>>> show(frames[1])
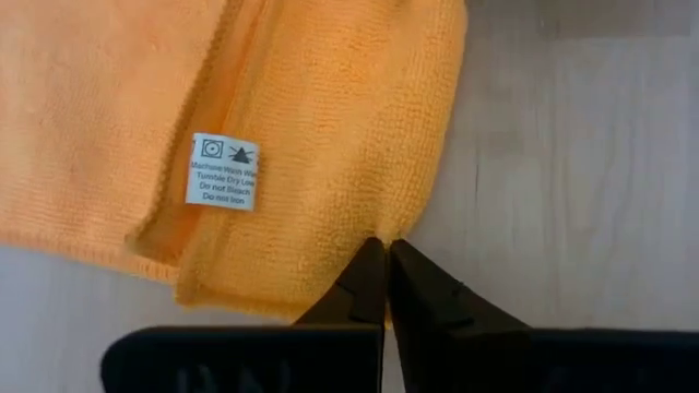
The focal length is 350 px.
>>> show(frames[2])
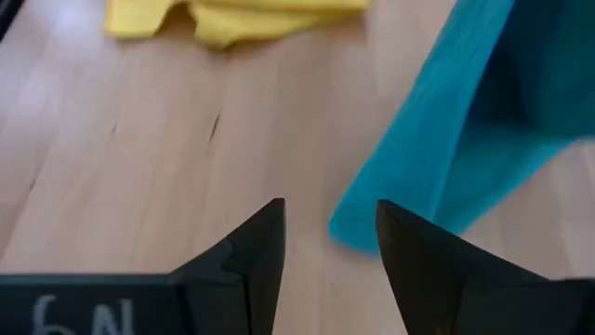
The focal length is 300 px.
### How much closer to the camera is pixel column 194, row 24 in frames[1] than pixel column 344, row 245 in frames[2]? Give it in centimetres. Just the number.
10.7

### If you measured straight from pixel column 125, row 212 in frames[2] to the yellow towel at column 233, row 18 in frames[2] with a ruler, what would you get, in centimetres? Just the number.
20.9

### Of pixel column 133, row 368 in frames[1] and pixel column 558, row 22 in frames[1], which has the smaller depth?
pixel column 133, row 368 in frames[1]

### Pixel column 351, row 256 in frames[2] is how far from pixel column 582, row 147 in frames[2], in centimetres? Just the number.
24.1

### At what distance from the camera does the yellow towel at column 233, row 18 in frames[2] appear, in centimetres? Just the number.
30.1

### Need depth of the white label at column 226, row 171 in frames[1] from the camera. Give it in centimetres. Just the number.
11.4

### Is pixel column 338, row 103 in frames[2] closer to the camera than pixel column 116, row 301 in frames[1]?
no

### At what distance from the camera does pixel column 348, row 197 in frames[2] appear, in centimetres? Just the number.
23.4

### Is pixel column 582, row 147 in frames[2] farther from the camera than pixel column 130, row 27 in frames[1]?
yes

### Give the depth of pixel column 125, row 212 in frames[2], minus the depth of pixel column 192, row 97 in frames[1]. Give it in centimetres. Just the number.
11.3

